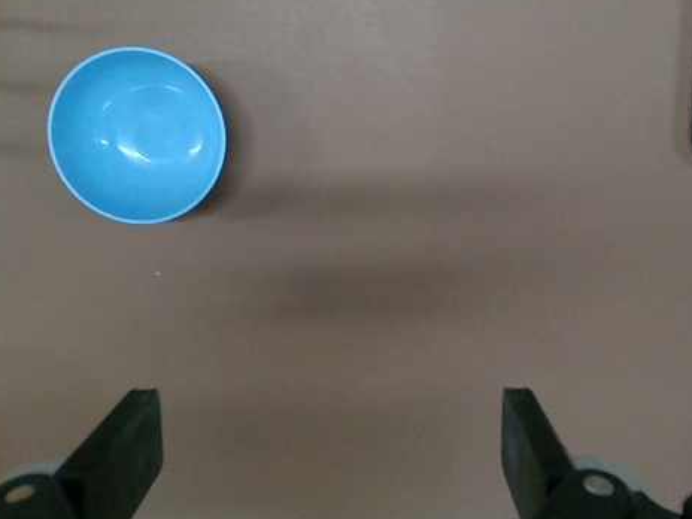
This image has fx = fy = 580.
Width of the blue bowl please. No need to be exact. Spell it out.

thirteen centimetres

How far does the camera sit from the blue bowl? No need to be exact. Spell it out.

forty-seven centimetres

